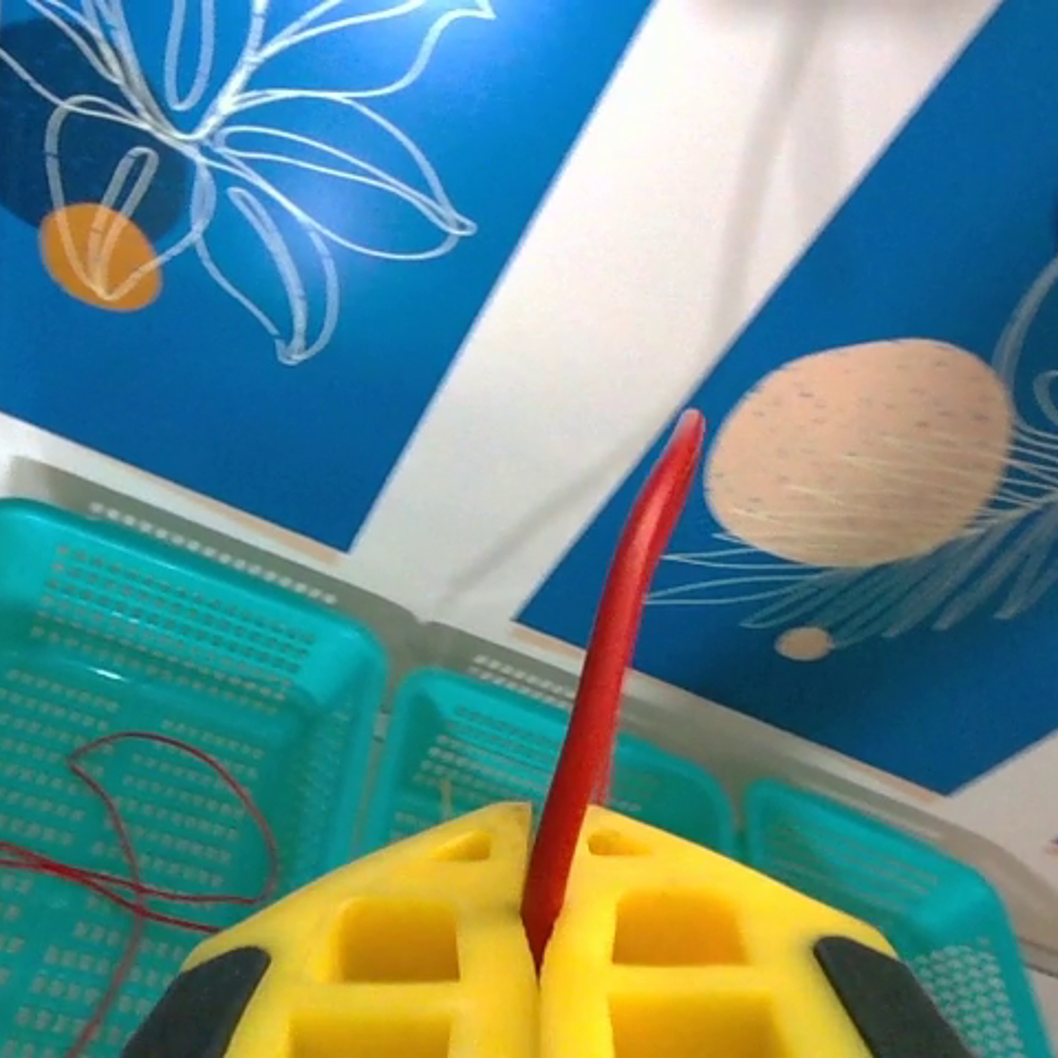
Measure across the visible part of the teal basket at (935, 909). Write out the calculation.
True size ≈ 26.1 cm
Edge pixels: (764, 783), (1037, 1013)
Apparent size = sqrt((1037 - 764)^2 + (1013 - 783)^2) = 357 px
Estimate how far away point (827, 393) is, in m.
0.479
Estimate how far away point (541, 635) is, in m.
0.625
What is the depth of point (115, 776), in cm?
53.4
